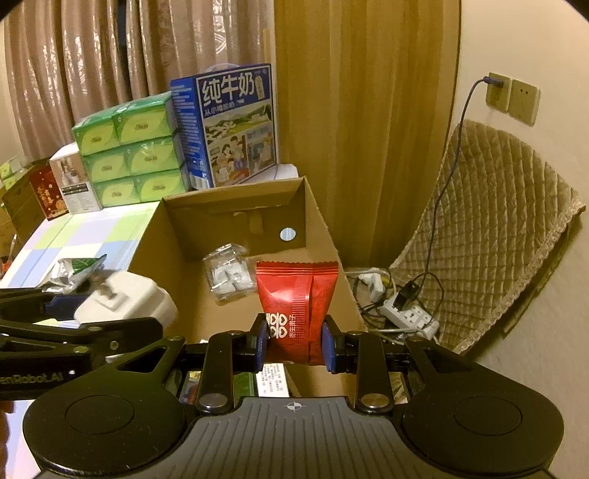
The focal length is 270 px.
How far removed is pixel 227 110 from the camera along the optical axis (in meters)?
0.519

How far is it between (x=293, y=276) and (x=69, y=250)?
0.636 meters

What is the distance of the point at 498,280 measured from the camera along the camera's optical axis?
0.458m

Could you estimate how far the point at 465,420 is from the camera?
4.3cm

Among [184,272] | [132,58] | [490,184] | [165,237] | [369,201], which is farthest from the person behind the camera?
[132,58]

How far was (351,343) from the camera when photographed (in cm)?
10.1

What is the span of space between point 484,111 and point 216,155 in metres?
0.670

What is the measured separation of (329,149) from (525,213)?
1.694 ft

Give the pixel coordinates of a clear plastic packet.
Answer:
(230,273)

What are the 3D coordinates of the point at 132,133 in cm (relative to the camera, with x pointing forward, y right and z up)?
(48.4, -35.1, 26.6)

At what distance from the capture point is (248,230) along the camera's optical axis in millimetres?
422

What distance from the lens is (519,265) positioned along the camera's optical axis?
15.66 inches

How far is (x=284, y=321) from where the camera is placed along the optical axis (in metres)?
0.135

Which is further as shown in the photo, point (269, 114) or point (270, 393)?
point (269, 114)

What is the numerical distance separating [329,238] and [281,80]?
1.655 feet

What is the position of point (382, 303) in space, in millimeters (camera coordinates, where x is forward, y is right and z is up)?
(732, 248, -134)

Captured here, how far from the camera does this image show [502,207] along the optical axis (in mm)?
453
